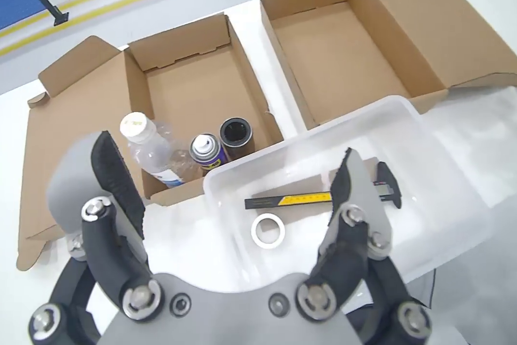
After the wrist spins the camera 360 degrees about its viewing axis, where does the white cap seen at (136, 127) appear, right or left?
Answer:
left
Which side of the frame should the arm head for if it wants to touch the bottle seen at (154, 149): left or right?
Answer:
left
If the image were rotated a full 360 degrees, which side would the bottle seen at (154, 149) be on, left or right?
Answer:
left
